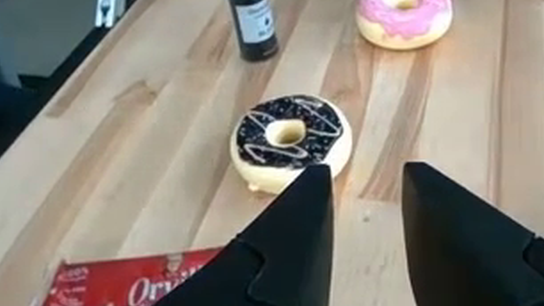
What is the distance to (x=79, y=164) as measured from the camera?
450 mm

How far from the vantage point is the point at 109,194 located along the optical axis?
0.423 metres

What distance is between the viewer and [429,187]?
0.303 ft

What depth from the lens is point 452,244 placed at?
0.254 feet

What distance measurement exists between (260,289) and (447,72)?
1.377 ft

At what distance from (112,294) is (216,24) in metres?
0.291

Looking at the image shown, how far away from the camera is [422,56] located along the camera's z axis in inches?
18.50

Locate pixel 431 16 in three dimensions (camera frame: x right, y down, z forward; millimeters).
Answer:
(133, -114, 465)

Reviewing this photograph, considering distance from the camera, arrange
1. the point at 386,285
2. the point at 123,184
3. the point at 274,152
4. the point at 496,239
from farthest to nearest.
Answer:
the point at 123,184 → the point at 274,152 → the point at 386,285 → the point at 496,239

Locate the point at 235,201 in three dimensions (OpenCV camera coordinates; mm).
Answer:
(-23, 32, 399)

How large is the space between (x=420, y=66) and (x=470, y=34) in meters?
0.061

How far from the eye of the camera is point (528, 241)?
73mm

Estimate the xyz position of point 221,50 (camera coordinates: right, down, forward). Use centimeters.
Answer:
(-4.4, -9.3, 52.2)

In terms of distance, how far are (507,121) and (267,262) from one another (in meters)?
0.377

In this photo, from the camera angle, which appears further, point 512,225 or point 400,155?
point 400,155

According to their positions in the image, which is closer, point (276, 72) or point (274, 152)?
point (274, 152)

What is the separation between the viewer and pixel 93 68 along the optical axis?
53.6 cm

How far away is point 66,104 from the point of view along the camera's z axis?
19.83 inches

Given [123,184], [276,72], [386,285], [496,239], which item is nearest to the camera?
[496,239]

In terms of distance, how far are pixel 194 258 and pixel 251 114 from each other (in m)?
0.111

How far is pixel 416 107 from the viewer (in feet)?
1.411

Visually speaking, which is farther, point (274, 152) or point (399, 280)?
point (274, 152)

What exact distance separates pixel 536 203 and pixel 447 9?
194 mm
